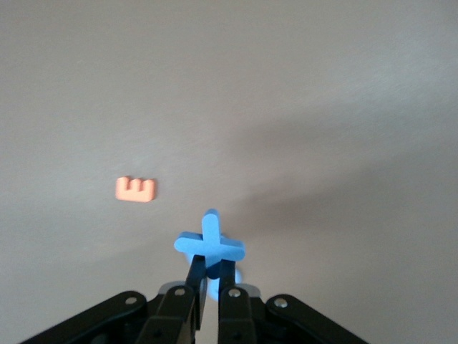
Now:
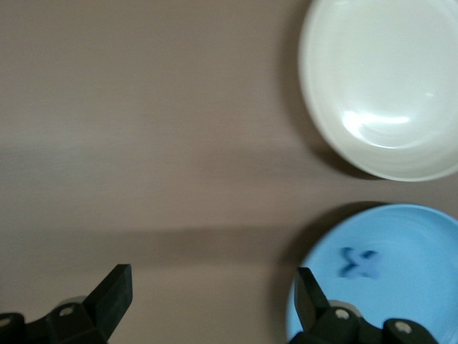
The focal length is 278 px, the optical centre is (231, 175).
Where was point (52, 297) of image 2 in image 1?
[290, 235]
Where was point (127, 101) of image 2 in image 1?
[311, 31]
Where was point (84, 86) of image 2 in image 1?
[268, 29]
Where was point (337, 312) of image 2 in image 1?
on the gripper
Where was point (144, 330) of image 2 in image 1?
[380, 247]
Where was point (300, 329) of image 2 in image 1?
on the gripper
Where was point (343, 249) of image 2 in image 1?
out of view
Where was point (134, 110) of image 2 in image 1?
[319, 37]
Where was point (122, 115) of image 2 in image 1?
[309, 45]
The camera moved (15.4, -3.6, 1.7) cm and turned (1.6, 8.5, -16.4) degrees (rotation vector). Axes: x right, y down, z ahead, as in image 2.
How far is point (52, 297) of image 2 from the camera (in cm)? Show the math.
Same point in image 1: (290, 235)
Lens distortion: small
Corrected for the turn = (290, 235) rotated by (-1.6, -8.5, 16.4) degrees = (229, 250)
Parallax in x = 229 − 52 = 177 px
Pixels from centre = 229 − 231 = -2 px
Depth = (focal length × move right − pixels from centre × move ahead) ÷ parallax = (278 × 15.4 − (-2) × 1.7) ÷ 177 = (4281.2 − (-3.4)) ÷ 177 = 4284.6 ÷ 177 = 24.2 cm
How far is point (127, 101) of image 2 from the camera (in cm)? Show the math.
Same point in image 1: (311, 31)
Lens distortion: small
Corrected for the turn = (311, 31) rotated by (-1.6, -8.5, 16.4) degrees = (302, 67)
Parallax in x = 302 − 127 = 175 px
Pixels from centre = 302 − 231 = 71 px
Depth = (focal length × move right − pixels from centre × move ahead) ÷ parallax = (278 × 15.4 − 71 × 1.7) ÷ 175 = (4281.2 − 120.7) ÷ 175 = 4160.5 ÷ 175 = 23.8 cm
